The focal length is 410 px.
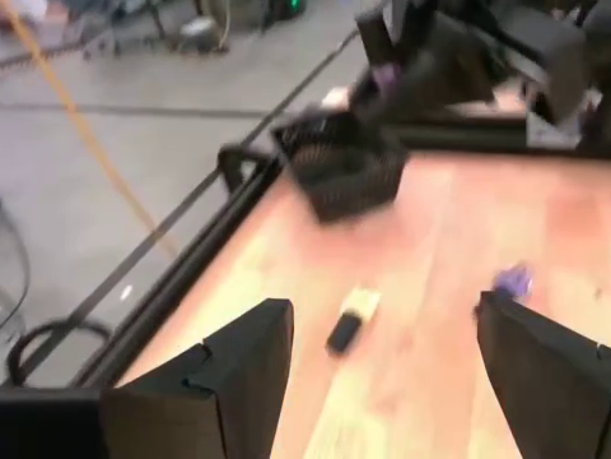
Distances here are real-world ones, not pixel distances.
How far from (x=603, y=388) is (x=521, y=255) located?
0.318 meters

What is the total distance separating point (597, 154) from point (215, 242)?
414 mm

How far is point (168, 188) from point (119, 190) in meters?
0.292

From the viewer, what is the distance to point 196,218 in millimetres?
1969

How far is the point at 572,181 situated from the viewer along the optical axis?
1.312ft

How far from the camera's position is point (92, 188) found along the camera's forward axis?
237.4 cm

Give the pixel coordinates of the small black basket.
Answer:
[343, 172]

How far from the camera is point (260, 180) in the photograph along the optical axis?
485mm

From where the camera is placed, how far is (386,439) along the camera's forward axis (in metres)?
0.251

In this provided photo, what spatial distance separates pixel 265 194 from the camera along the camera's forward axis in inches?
19.18

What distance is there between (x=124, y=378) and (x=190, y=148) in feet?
7.699

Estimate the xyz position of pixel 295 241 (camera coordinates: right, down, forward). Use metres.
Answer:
(-0.009, 0.012, 0.412)

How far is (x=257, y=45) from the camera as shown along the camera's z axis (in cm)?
394.2

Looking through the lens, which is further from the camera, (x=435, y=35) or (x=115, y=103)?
(x=115, y=103)

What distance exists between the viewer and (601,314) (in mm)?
282

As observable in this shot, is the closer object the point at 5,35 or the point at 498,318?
the point at 498,318

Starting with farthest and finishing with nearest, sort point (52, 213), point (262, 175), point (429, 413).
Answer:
1. point (52, 213)
2. point (262, 175)
3. point (429, 413)

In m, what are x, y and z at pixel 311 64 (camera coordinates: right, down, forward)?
(0.052, -1.316, 3.309)
